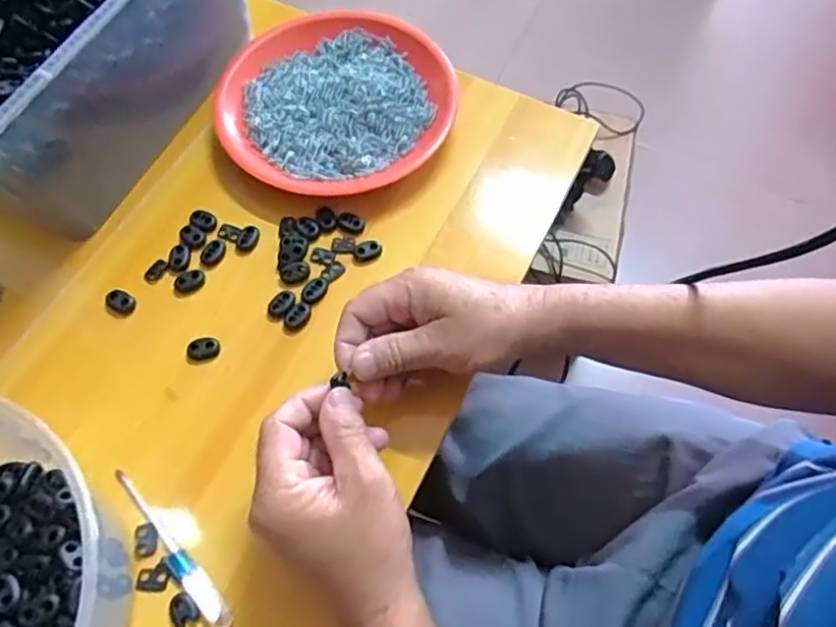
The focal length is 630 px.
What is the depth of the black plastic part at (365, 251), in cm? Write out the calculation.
Edge pixels: (353, 251), (381, 251)
Physical size ≈ 2.2 cm
Size in the image = 381 - 353 = 28 px
Distance from the camera = focal length × physical size / size in the image = 630 × 2.2 / 28 = 49.5 cm
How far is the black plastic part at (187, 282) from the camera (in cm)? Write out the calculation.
Edge pixels: (173, 282), (205, 282)
Physical size ≈ 2.3 cm
Size in the image = 205 - 173 = 32 px
Distance from the camera = focal length × physical size / size in the image = 630 × 2.3 / 32 = 45.3 cm
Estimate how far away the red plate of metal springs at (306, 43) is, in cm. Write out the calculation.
Edge pixels: (214, 98), (459, 98)
Physical size ≈ 20.5 cm
Size in the image = 459 - 214 = 245 px
Distance from the camera = focal length × physical size / size in the image = 630 × 20.5 / 245 = 52.7 cm
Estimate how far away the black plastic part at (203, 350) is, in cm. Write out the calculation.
Edge pixels: (185, 350), (220, 350)
Physical size ≈ 2.4 cm
Size in the image = 220 - 185 = 35 px
Distance from the camera = focal length × physical size / size in the image = 630 × 2.4 / 35 = 43.2 cm
